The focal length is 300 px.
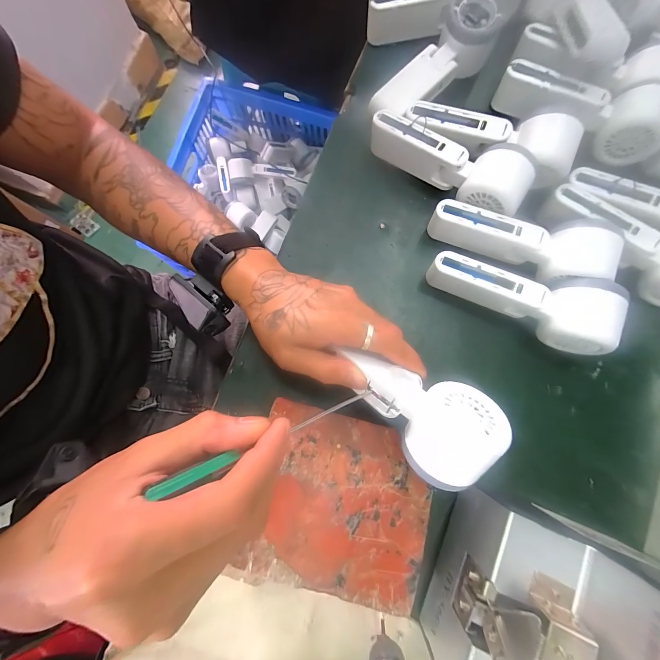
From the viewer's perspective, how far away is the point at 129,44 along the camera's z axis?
101.5 cm

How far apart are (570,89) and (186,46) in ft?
4.264

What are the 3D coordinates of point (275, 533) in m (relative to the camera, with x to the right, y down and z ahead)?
(-0.042, 0.157, 0.230)

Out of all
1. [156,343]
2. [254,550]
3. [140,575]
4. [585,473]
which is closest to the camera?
[140,575]

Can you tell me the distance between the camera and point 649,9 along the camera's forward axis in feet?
1.016

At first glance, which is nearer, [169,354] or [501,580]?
[501,580]

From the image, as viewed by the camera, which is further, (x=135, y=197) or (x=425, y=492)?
(x=135, y=197)

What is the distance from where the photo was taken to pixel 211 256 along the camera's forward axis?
10.09 inches

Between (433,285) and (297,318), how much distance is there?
0.154 m

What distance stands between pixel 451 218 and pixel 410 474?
0.231 metres

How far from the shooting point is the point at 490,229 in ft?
0.901

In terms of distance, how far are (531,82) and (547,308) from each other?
0.786 ft

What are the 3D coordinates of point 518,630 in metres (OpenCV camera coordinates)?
(0.112, 0.178, 0.176)

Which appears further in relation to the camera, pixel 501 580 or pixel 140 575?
pixel 501 580

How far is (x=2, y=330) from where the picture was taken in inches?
8.82

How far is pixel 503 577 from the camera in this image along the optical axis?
0.622 ft

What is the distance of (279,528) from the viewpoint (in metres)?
0.230

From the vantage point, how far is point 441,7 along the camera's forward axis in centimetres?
31.9

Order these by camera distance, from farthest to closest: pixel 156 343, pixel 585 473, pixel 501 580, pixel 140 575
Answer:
pixel 156 343
pixel 585 473
pixel 501 580
pixel 140 575

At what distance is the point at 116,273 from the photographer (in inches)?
14.57

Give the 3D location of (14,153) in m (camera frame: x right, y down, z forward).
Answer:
(-0.254, -0.142, 0.240)

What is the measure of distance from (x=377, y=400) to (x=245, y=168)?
692mm

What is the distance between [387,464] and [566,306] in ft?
0.673
